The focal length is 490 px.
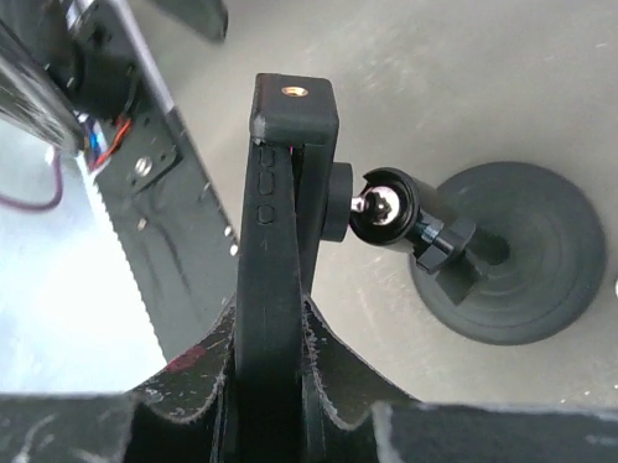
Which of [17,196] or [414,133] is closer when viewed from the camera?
[414,133]

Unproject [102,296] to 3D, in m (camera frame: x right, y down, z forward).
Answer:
(-0.201, 0.063, 0.461)

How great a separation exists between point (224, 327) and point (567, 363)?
0.26 metres

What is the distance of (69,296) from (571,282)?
443 millimetres

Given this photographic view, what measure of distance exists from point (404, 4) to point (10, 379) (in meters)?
0.55

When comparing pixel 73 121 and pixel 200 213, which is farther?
pixel 200 213

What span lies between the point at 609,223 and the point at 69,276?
46.5 cm

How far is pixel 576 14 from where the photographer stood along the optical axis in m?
0.30

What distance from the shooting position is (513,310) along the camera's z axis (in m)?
0.30

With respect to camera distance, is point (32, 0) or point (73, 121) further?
point (32, 0)

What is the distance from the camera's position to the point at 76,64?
37.1 cm

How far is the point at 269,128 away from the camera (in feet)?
0.42

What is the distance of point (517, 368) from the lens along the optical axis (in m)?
0.31

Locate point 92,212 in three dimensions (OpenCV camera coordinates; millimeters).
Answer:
(-215, -19, 471)

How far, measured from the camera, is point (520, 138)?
1.016 feet

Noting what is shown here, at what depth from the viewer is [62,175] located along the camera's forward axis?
1.618 ft

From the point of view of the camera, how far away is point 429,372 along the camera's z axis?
33.0 centimetres
